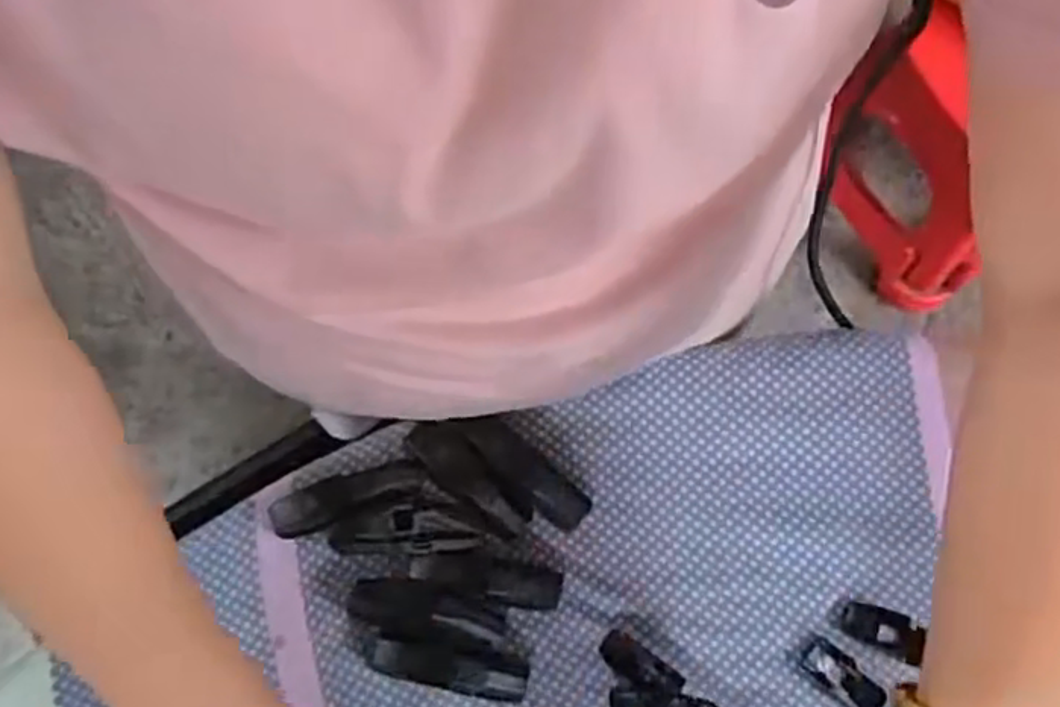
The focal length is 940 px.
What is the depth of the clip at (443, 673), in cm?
43.4
